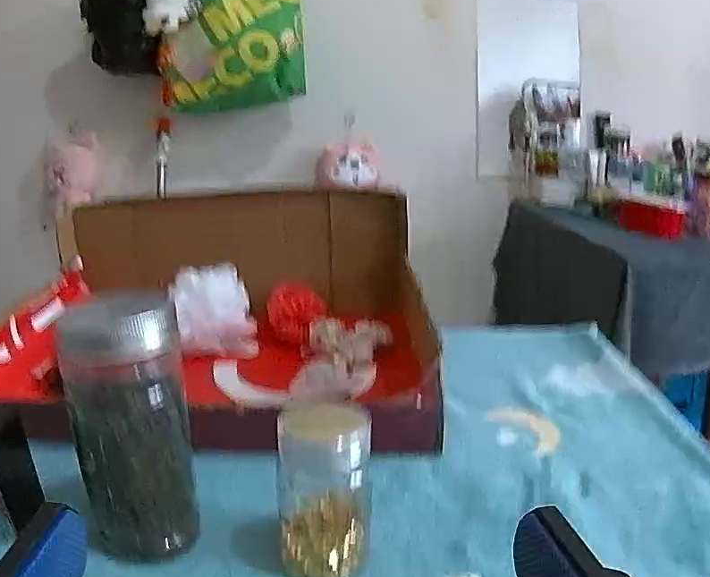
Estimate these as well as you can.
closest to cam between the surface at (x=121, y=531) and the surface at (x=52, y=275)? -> the surface at (x=121, y=531)
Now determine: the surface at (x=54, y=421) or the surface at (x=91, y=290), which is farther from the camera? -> the surface at (x=91, y=290)
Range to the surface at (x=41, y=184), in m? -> 1.41 m
